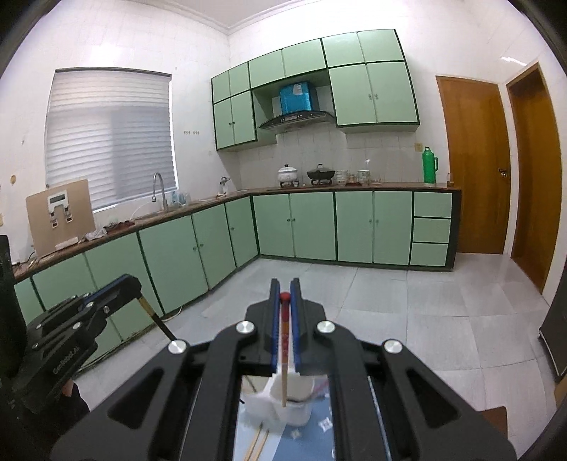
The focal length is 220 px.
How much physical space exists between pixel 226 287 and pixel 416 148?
244.0 centimetres

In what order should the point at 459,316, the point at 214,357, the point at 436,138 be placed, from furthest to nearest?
the point at 436,138 > the point at 459,316 > the point at 214,357

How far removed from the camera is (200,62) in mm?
2089

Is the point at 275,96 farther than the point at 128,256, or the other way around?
the point at 275,96

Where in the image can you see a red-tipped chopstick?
[285, 354]

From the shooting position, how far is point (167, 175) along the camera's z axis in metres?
2.019

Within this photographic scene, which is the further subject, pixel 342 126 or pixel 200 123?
pixel 200 123

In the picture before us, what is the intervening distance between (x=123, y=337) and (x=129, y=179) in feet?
4.579

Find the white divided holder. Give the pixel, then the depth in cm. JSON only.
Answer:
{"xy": [294, 404], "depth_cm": 27.8}

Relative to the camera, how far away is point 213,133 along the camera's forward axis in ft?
8.284

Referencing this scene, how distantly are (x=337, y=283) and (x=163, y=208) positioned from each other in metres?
1.817

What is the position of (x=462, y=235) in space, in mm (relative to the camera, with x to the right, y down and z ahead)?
(2062, 38, 1894)

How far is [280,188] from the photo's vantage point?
2378 mm

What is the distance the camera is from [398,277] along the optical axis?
1758 mm

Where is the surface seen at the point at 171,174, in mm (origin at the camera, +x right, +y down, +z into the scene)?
(-1214, -622, 2064)

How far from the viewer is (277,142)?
8.701 ft

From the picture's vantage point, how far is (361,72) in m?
1.539

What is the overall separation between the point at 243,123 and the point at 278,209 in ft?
3.630

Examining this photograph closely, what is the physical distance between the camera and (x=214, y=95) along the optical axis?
2.349 m
